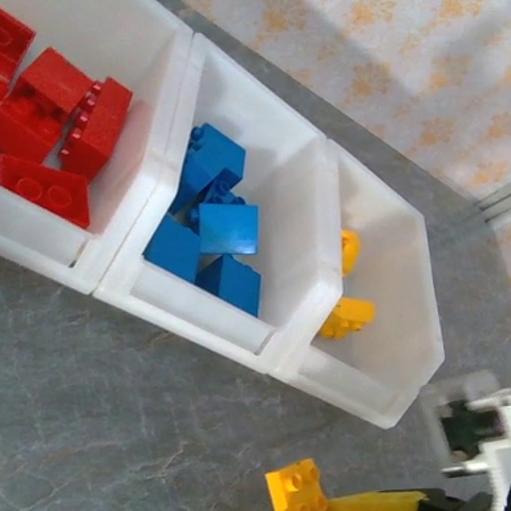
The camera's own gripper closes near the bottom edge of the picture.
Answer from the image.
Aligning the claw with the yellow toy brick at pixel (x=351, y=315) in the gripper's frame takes 7.9 cm to the right and 10.4 cm down.
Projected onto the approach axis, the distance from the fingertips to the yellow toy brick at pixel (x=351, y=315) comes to 28.9 cm.
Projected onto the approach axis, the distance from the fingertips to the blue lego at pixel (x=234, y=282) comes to 23.3 cm.
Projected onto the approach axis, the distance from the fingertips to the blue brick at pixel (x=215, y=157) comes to 28.7 cm.
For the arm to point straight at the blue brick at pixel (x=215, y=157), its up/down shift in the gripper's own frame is 1.3 cm up.
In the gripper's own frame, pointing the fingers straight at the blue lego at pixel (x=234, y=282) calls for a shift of 0.9 cm to the left and 5.5 cm down.
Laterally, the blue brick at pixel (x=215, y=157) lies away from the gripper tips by 2.2 cm to the left.
